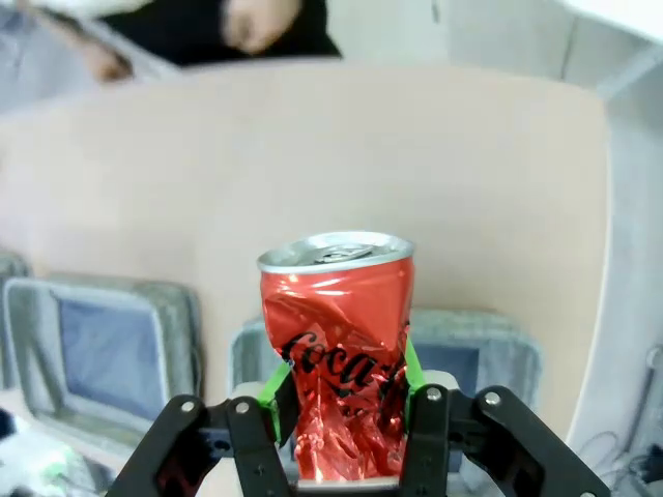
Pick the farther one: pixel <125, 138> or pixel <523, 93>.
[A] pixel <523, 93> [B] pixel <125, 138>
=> B
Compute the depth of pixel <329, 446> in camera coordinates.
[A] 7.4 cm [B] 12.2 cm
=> B
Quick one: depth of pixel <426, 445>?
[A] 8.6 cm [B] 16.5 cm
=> A
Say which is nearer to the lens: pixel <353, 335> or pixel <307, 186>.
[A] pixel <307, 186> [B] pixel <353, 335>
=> B
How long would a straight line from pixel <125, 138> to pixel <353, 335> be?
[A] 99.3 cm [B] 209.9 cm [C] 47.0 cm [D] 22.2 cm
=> C
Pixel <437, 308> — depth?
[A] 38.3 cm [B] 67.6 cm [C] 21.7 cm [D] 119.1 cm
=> A
